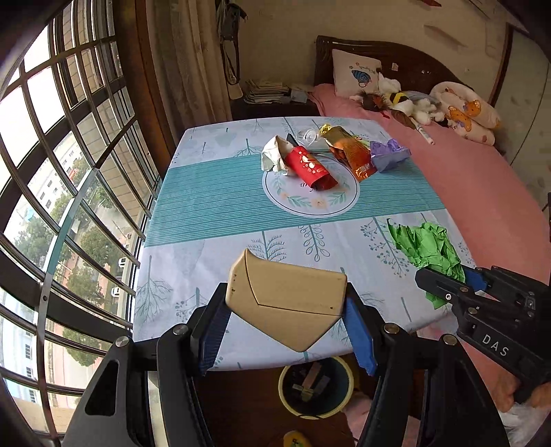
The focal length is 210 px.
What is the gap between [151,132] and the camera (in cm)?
71.1

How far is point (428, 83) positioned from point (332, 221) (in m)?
1.964

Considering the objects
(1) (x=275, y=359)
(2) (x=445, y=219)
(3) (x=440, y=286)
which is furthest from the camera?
(2) (x=445, y=219)

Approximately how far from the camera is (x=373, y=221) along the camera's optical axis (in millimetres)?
381

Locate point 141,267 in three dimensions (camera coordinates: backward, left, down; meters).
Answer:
(-0.317, 0.260, 0.058)

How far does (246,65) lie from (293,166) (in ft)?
4.163

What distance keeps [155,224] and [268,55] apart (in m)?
1.438

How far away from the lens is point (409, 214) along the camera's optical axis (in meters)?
0.394

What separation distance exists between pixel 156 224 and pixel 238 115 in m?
1.074

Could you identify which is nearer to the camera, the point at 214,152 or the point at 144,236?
the point at 214,152

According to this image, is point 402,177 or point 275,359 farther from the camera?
point 402,177

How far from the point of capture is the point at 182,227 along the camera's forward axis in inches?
14.48

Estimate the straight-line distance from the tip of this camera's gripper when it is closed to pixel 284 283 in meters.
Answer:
0.030

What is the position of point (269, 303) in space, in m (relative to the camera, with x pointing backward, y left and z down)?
(-0.101, 0.008, 0.033)

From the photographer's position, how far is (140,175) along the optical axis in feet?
2.374

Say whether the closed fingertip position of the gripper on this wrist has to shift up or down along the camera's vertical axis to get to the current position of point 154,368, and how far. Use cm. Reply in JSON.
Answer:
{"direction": "down", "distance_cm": 1.7}

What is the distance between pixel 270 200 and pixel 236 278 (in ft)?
1.031

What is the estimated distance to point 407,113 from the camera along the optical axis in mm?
985

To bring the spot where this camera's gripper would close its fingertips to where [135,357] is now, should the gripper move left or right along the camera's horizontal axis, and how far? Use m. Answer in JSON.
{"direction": "left", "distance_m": 0.058}

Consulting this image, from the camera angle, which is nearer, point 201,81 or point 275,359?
point 275,359

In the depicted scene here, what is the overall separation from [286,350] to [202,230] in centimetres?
24.9

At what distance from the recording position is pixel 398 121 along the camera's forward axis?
990 mm

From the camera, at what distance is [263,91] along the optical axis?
1.113m

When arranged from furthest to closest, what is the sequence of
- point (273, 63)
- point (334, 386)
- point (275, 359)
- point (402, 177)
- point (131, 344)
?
point (273, 63) → point (334, 386) → point (402, 177) → point (275, 359) → point (131, 344)

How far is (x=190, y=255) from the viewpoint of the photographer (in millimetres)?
335

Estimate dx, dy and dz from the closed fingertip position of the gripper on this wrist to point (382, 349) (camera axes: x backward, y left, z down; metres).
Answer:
(0.065, -0.038, 0.008)

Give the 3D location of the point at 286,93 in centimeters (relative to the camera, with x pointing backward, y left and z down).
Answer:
(-113.5, -1.0, -91.9)
